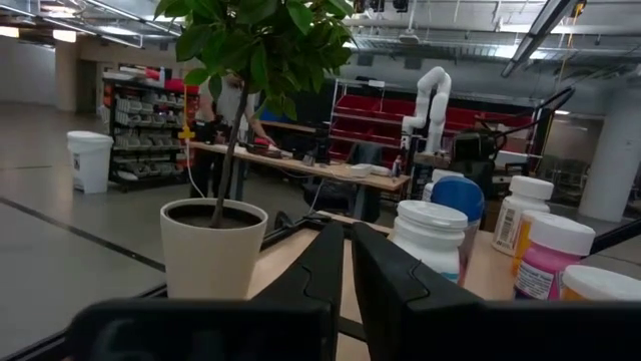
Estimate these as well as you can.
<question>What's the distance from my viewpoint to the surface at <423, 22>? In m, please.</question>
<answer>roughly 4.46 m</answer>
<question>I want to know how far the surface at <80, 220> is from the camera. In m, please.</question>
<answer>roughly 2.56 m</answer>
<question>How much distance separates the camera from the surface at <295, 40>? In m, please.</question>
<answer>roughly 0.32 m</answer>
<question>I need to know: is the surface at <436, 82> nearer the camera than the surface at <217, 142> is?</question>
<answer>yes</answer>
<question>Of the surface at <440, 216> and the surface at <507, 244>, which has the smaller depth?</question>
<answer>the surface at <440, 216></answer>
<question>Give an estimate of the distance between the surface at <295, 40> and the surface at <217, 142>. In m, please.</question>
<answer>roughly 2.81 m</answer>
